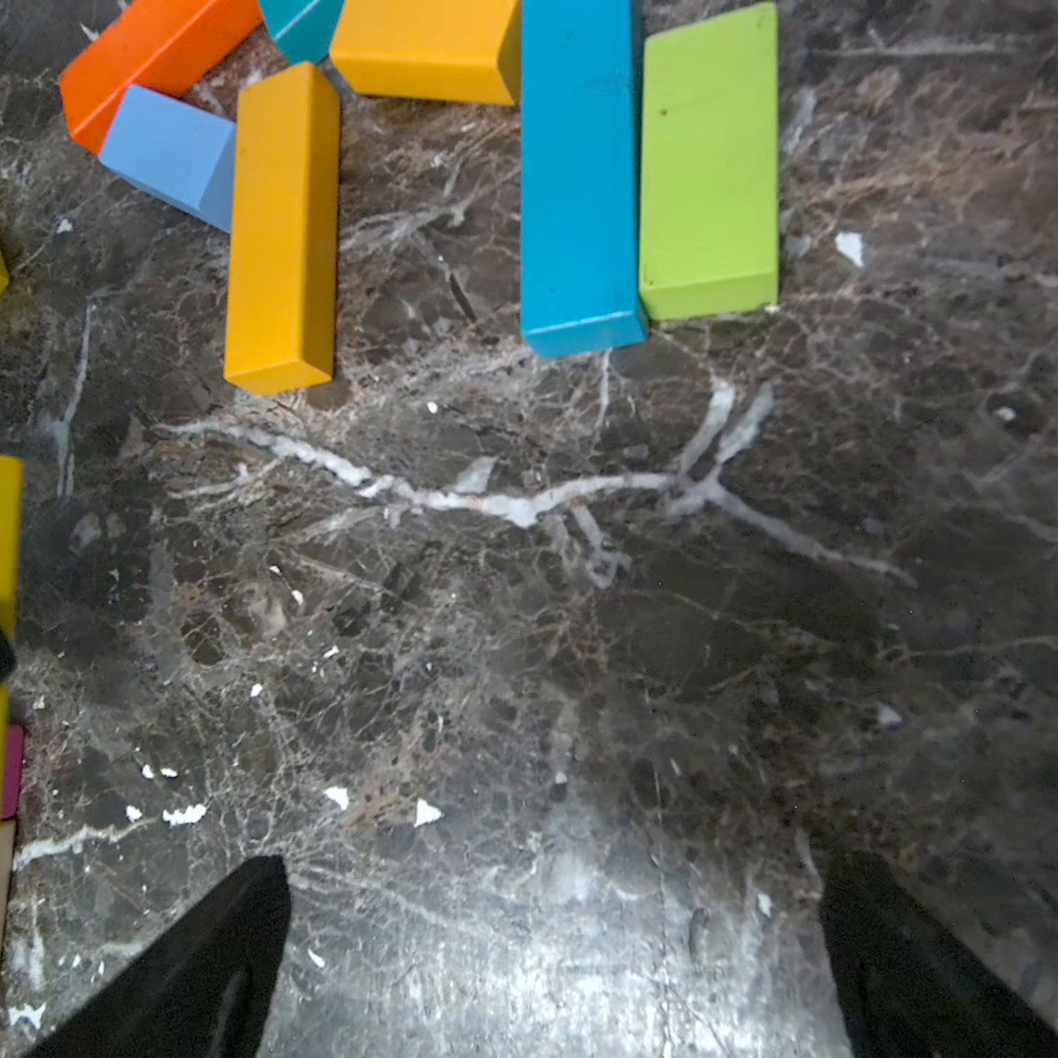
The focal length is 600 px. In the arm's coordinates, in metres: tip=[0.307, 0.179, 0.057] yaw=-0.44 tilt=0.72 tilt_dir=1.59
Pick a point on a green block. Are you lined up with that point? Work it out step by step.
Green block: at (708, 112)
Spot straight below the gripper: (624, 812)
Error right in the picture ≈ 0.026 m
Error up in the picture ≈ 0.147 m
Picture right, in the arm's axes = (cos(yaw), sin(yaw)) = (cos(-0.44), sin(-0.44)) = (0.905, -0.426)
Picture up, in the arm's axes = (-sin(yaw), cos(yaw)) = (0.426, 0.905)
Move = error right × picture right + error up × picture up = 0.026 × (0.905, -0.426) + 0.147 × (0.426, 0.905) = (0.086, 0.122) m
Target = tip + move = (0.307, 0.179) + (0.086, 0.122) = (0.393, 0.301) m
Length of the move = √(0.086² + 0.122²) = 0.149 m
Lined up (within 0.02 m)? 0.149 ≥ 0.02, so no
